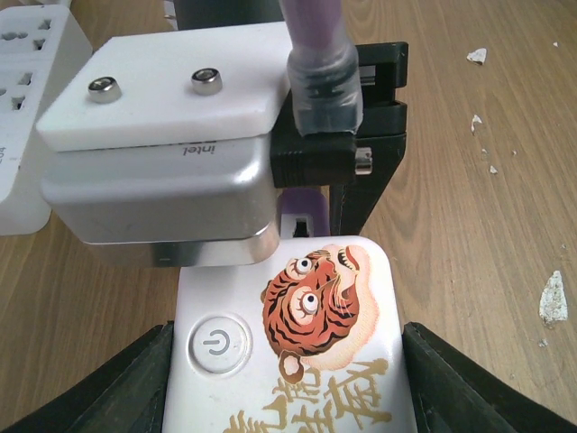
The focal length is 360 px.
From the viewpoint of this photo, the round power-symbol button is 8.2cm away.
The breadth of the round power-symbol button is about 1.3cm.
Judging by eye, the white power strip at (45, 47) is 22.1cm from the camera.
